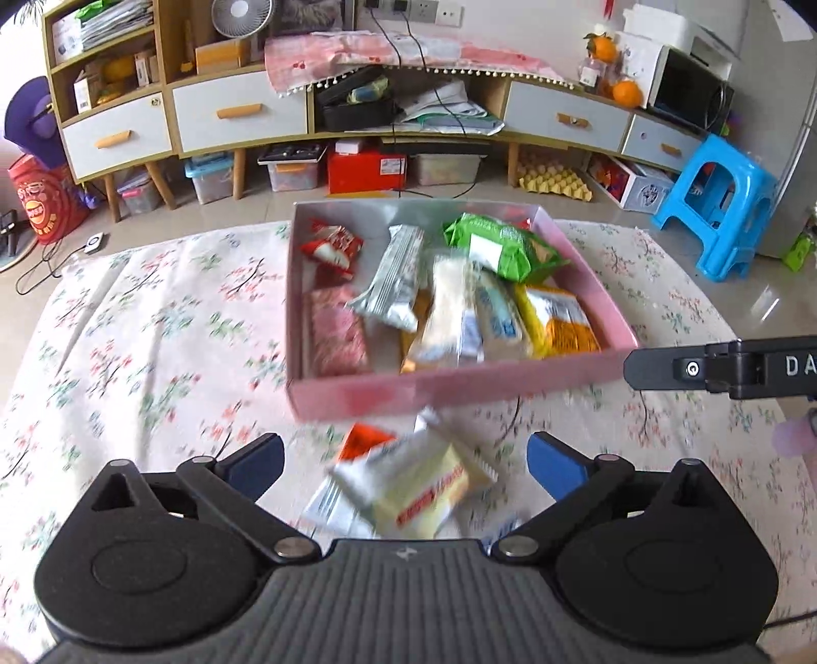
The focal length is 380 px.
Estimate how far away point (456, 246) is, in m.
0.337
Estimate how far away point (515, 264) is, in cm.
28.1
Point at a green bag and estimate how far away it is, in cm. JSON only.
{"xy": [517, 254], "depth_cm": 27.8}
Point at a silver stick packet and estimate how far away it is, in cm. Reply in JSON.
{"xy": [389, 296], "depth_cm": 26.1}
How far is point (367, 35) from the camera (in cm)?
75.6
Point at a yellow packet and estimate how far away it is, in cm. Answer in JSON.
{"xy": [554, 319], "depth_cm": 26.2}
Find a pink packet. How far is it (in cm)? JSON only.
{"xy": [338, 339], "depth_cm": 24.4}
